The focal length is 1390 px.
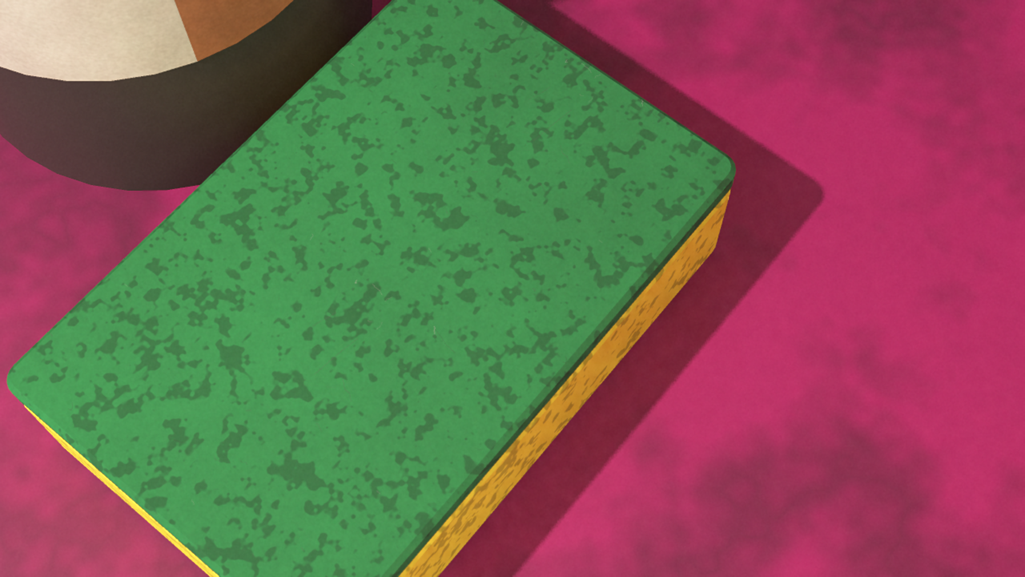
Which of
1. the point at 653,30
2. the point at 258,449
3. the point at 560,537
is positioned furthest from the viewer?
the point at 653,30

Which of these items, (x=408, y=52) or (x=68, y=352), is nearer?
(x=68, y=352)

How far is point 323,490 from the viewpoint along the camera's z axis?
0.728 feet

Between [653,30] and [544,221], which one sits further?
[653,30]

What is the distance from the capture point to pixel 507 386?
22.9 centimetres

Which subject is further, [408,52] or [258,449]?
[408,52]

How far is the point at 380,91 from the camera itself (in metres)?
0.25

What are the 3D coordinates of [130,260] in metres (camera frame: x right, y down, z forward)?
(-0.066, -0.005, 0.239)

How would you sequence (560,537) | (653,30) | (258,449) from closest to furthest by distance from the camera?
1. (258,449)
2. (560,537)
3. (653,30)

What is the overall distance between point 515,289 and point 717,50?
88 millimetres

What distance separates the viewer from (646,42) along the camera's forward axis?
29.5 cm

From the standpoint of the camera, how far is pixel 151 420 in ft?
0.74

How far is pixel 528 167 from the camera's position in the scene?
0.25 metres

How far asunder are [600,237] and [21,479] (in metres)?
0.12

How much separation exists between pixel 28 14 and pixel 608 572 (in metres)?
0.14

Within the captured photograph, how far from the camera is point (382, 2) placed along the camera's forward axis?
0.985ft

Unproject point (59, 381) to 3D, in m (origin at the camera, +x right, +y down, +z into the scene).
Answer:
(-0.075, 0.015, 0.230)

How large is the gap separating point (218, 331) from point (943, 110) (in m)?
0.15

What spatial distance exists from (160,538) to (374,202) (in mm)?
72

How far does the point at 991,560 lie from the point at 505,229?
10.5 centimetres

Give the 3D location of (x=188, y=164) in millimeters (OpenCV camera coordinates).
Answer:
(-64, -24, 274)

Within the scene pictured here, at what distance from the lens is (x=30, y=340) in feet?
0.88

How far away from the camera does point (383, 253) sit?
239 mm
